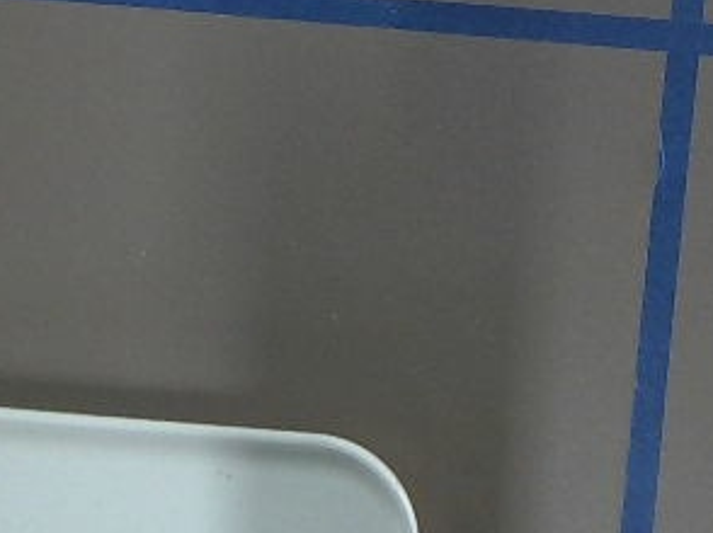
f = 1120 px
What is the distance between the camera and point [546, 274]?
14 in
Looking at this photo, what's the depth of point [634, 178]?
13 in
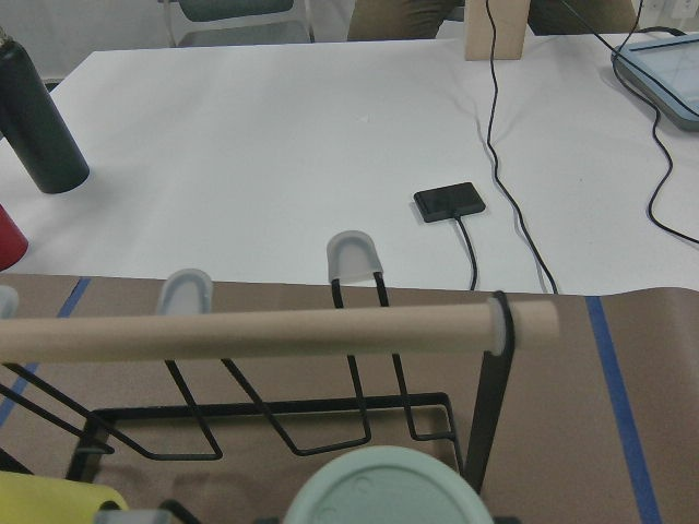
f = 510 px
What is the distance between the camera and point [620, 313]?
14 in
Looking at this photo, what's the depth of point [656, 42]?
31 in
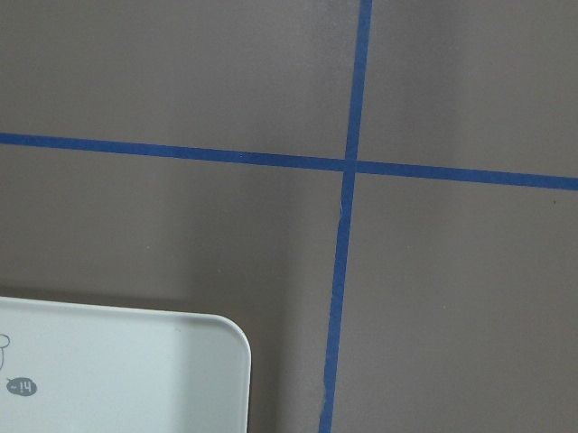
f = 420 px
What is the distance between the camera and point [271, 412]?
14 in
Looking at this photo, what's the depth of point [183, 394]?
14 in
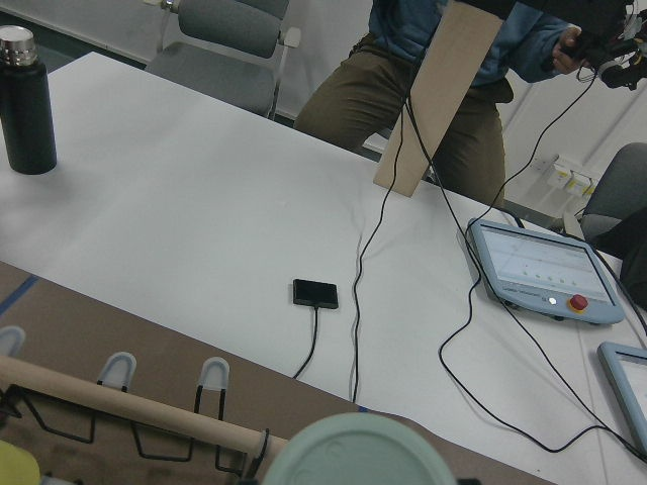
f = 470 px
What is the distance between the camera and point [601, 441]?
29 in
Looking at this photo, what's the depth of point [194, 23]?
76 in
